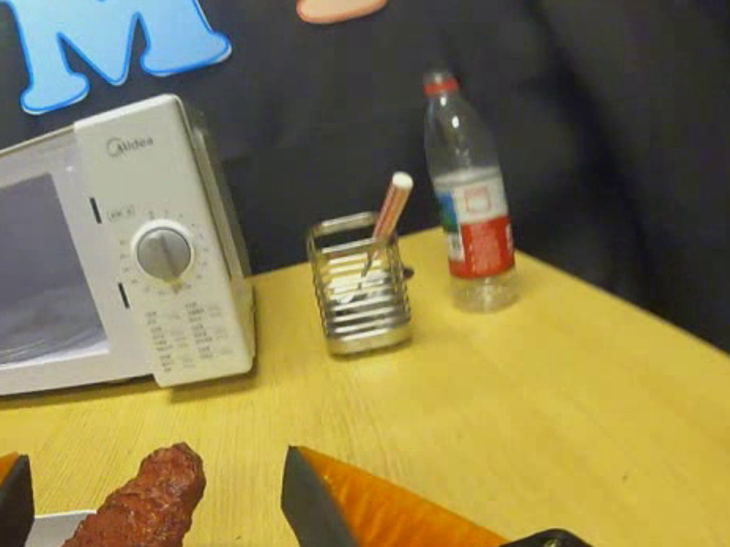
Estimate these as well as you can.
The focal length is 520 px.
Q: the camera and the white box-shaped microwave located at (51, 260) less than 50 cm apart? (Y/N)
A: Y.
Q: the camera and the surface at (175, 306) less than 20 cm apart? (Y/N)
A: N.
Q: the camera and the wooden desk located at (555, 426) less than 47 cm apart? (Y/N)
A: Y.
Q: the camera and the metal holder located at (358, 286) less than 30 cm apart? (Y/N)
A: N.
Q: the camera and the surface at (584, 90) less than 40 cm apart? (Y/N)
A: N.
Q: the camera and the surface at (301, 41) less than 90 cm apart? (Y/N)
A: Y.
